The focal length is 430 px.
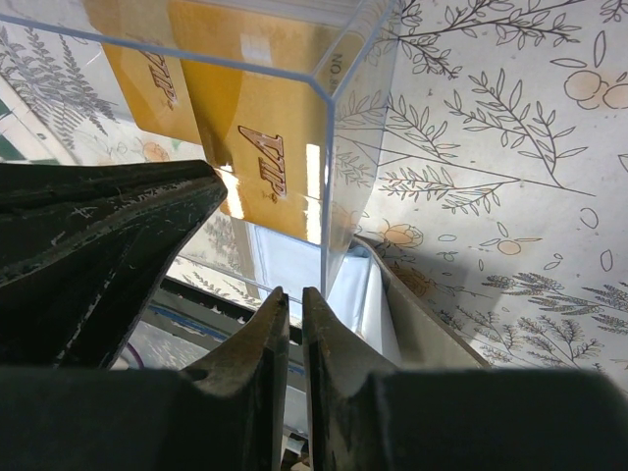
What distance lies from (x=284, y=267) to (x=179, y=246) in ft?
0.366

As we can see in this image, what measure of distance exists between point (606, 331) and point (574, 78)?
0.133m

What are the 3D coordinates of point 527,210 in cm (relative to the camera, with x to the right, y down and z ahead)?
(8.2, -1.0, 16.6)

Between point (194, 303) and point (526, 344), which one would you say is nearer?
point (526, 344)

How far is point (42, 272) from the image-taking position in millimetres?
106

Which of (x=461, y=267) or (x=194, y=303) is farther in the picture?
(x=194, y=303)

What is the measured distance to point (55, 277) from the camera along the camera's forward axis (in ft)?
0.362

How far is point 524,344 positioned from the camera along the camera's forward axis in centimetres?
23.6

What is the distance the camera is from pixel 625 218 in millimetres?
152

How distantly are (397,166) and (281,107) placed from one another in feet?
0.227

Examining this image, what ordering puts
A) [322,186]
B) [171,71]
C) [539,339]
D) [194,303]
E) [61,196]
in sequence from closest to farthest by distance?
[61,196], [322,186], [171,71], [539,339], [194,303]

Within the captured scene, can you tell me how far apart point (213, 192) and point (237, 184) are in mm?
18

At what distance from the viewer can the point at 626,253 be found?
0.535ft

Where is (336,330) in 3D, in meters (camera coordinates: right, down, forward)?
(0.005, 0.023, 0.101)

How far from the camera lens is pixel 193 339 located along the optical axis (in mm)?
473

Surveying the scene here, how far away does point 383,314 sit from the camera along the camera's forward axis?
220 mm

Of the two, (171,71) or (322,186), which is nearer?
(322,186)

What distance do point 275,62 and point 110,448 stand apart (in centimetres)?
10.3

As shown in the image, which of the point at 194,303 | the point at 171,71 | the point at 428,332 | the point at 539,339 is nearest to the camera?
the point at 171,71

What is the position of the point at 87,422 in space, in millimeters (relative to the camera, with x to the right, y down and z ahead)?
(-17, 14, 31)

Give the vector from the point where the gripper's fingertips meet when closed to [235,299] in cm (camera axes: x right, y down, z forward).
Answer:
(-5.9, 3.3, 20.1)

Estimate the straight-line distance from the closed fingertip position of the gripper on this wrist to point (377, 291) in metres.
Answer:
0.080

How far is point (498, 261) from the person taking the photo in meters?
0.193

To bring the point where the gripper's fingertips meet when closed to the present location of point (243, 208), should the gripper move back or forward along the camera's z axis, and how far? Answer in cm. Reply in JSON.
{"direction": "forward", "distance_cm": 1.9}

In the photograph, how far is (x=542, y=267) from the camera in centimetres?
18.5

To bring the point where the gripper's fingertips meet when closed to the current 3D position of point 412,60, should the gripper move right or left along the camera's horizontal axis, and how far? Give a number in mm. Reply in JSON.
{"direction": "right", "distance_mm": 38}

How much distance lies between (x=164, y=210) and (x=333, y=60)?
0.210 feet
